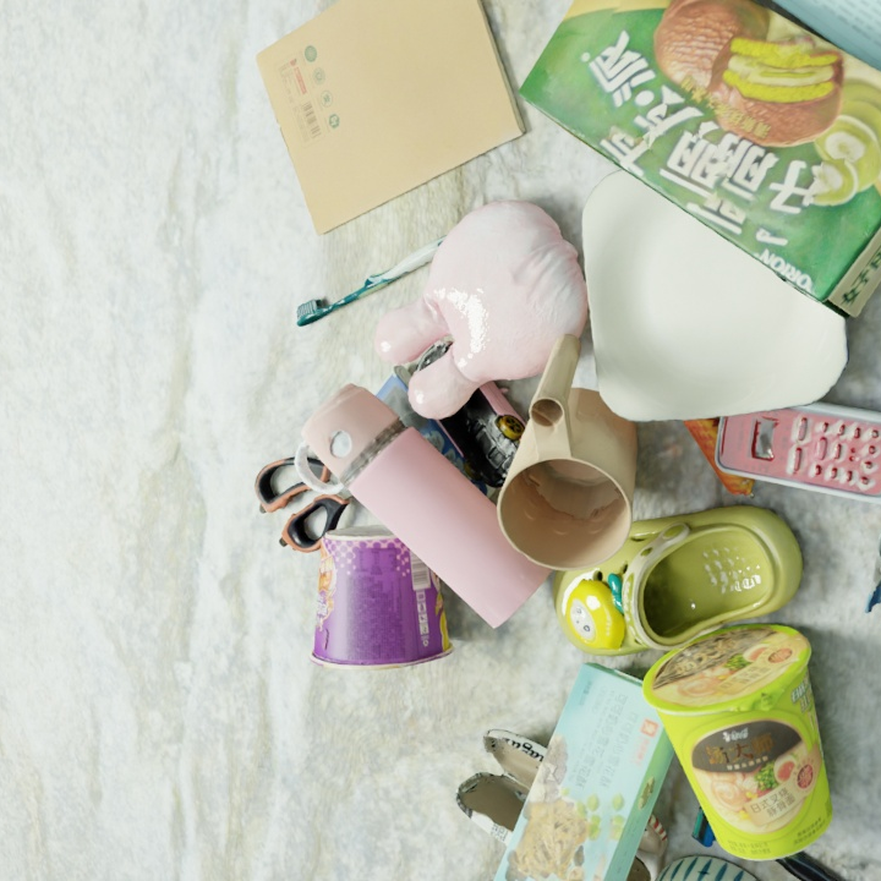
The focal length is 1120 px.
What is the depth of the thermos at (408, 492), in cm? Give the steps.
Edges: (312, 414), (532, 595)
True size across the view ≈ 20.5 cm
Size in pixels = √((532 − 312)² + (595 − 414)²) = 285 px
Distance from the camera = focal length × true size / size in pixels = 1120 × 20.5 / 285 = 80.6 cm
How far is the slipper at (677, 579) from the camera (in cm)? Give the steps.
Edges: (557, 620), (793, 535)
True size across the view ≈ 16.7 cm
Size in pixels = √((793 − 557)² + (620 − 535)²) = 251 px
Distance from the camera = focal length × true size / size in pixels = 1120 × 16.7 / 251 = 74.5 cm
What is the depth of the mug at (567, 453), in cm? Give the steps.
Edges: (579, 338), (508, 541)
True size across the view ≈ 13.9 cm
Size in pixels = √((579 − 508)² + (541 − 338)²) = 215 px
Distance from the camera = focal length × true size / size in pixels = 1120 × 13.9 / 215 = 72.4 cm
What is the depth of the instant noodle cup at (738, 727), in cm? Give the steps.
Edges: (745, 624), (747, 859)
True size across the view ≈ 15.4 cm
Size in pixels = √((747 − 745)² + (859 − 624)²) = 235 px
Distance from the camera = focal length × true size / size in pixels = 1120 × 15.4 / 235 = 73.4 cm
